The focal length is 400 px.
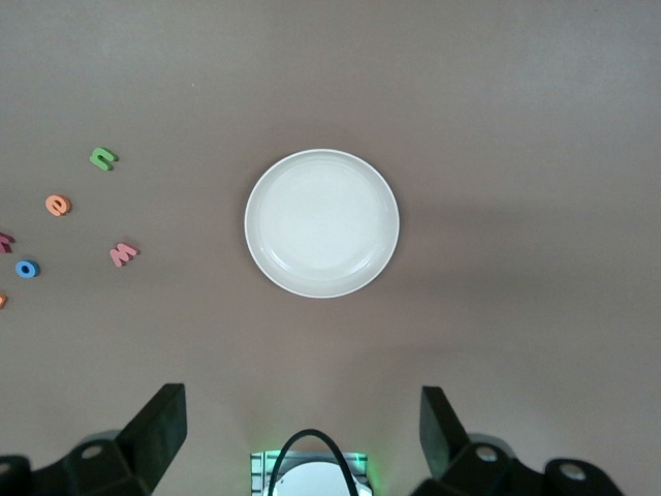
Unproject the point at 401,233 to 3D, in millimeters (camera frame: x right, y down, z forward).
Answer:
(93, -23, 544)

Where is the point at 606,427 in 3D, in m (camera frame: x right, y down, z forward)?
(0.461, 0.299, 0.666)

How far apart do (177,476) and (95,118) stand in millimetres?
582

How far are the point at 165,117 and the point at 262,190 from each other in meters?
0.15

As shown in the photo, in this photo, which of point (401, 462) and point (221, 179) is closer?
point (221, 179)

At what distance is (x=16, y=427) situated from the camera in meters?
0.63

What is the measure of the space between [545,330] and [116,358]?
2.132 feet

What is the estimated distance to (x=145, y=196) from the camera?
1.698 feet

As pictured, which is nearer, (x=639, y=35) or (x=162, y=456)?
(x=162, y=456)

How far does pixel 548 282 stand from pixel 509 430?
0.27 metres

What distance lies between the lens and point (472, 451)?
0.349ft

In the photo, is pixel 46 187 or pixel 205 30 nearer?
pixel 205 30

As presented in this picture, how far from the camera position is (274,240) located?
0.54 metres

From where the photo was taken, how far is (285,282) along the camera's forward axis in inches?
21.45

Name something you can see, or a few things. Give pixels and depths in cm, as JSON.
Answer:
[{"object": "beige plate", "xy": [321, 222], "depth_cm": 53.2}]

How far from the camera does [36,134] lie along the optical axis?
48.8 centimetres

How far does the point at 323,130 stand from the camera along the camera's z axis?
497 mm

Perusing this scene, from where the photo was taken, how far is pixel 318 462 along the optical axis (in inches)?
26.01
